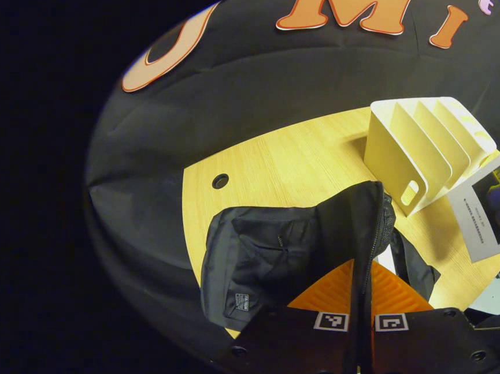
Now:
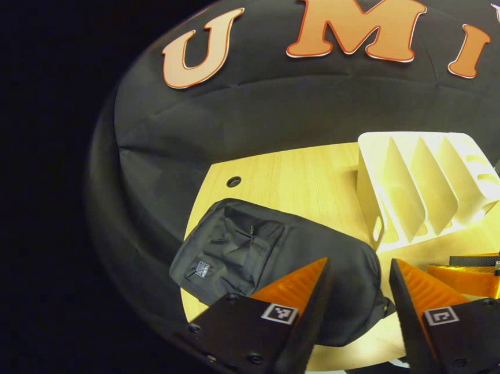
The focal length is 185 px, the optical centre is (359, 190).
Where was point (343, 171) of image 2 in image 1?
[340, 143]
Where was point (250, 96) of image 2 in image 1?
[226, 75]
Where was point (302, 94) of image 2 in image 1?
[287, 67]
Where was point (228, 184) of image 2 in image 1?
[214, 185]
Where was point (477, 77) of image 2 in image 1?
[451, 47]
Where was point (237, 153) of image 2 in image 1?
[212, 148]
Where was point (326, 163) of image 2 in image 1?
[319, 139]
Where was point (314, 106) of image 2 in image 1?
[300, 79]
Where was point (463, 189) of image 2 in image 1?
[464, 148]
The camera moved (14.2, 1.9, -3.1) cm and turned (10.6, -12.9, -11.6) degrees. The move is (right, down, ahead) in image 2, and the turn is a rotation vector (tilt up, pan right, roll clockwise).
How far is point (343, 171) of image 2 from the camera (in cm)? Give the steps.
Match in image 1: (340, 143)
Lens distortion: too large to triangulate
Depth ≈ 58.1 cm
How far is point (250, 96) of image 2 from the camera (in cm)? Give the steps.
Match in image 1: (226, 75)
Lens distortion: too large to triangulate
Depth ≈ 40.0 cm
